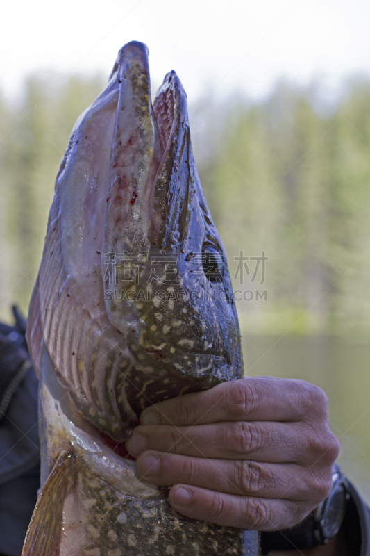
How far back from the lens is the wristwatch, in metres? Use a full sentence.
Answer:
The estimated depth of the wristwatch from the camera is 0.296 m.
